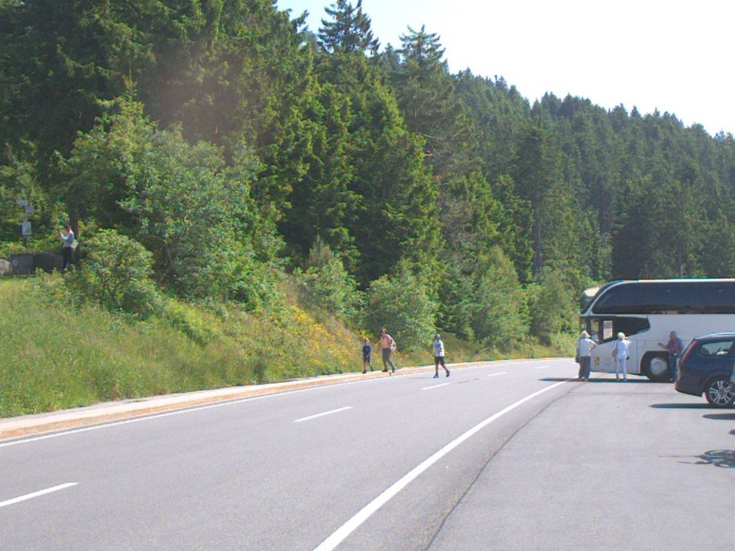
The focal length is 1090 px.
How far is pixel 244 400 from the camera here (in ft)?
87.3

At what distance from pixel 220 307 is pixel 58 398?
16.2 metres

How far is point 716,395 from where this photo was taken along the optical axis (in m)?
22.4

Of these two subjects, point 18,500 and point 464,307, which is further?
point 464,307

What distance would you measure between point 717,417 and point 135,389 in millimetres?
14753

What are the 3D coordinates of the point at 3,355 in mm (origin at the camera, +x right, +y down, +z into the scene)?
(-7826, 1651, 23439)

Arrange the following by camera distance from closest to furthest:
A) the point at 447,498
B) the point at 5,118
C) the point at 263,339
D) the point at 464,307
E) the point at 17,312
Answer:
the point at 447,498 < the point at 17,312 < the point at 263,339 < the point at 5,118 < the point at 464,307

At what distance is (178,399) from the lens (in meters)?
25.0

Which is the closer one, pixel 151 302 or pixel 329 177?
pixel 151 302

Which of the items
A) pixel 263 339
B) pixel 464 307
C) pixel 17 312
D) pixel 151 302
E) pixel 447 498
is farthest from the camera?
pixel 464 307

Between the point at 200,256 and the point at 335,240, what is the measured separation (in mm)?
24965

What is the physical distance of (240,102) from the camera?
4645cm

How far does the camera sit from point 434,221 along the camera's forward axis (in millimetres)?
69486

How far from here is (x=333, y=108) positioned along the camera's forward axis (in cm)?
6920

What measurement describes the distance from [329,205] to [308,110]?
551 centimetres

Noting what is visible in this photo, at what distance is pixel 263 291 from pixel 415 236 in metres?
23.1

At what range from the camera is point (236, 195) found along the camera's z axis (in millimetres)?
37886

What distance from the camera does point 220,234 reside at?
3662cm

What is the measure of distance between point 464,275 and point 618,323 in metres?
37.5

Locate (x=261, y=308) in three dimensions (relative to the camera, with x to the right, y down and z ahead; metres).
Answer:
(-4.29, 1.26, 44.19)

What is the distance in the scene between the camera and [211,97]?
4778 cm

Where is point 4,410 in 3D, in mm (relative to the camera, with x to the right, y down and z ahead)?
(-7227, 2569, 21700)

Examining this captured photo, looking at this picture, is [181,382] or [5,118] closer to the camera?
[181,382]
